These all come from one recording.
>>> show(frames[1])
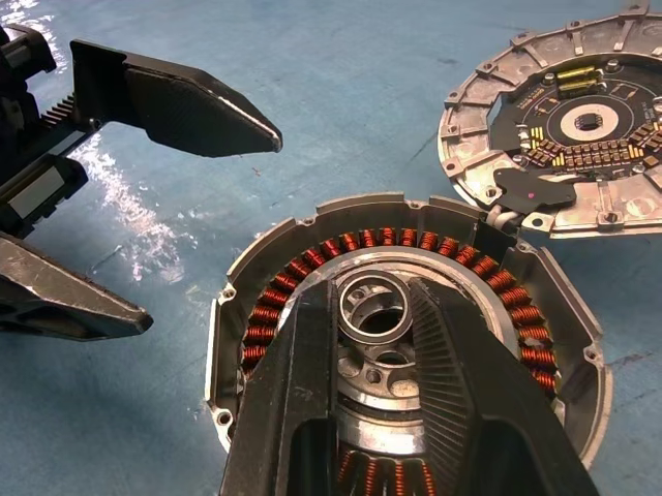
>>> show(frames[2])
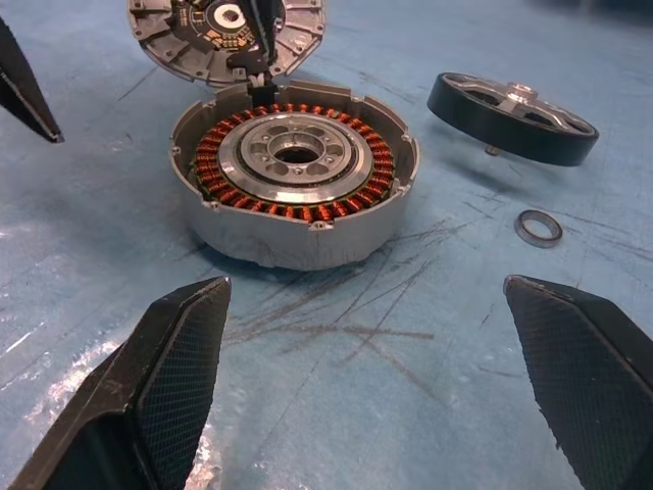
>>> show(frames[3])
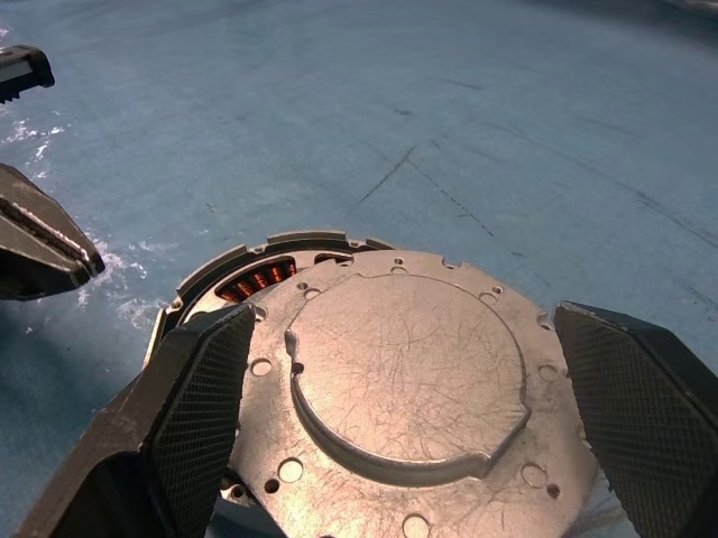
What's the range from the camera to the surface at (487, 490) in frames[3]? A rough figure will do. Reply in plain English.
Roughly 8 cm from the viewpoint.
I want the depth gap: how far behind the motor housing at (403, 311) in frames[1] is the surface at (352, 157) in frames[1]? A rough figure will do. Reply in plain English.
Looks like 10 cm.
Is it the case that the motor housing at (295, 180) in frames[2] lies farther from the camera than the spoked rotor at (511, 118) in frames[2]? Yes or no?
no
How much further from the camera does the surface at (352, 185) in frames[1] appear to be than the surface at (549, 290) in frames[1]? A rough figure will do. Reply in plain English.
The surface at (352, 185) in frames[1] sits 8 cm further back.
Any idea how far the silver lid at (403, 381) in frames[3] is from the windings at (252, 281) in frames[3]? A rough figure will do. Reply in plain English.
Just about 8 cm.
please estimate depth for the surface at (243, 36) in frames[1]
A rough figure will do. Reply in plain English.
Its depth is about 31 cm.
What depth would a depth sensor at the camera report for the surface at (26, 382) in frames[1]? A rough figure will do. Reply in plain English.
Somewhere near 14 cm.
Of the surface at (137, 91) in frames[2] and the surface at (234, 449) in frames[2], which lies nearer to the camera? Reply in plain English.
Pretty sure it's the surface at (234, 449) in frames[2].
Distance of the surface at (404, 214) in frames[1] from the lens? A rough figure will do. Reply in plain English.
13 cm from the camera.
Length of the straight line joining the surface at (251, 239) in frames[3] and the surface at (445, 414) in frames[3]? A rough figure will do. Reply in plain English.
roughly 14 cm
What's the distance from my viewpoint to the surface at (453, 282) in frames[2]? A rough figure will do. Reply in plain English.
Looks like 16 cm.
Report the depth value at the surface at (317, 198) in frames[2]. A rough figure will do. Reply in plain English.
Around 14 cm.
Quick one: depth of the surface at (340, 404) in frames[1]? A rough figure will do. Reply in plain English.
Depth: 9 cm.
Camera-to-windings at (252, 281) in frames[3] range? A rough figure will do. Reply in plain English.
Close to 15 cm.
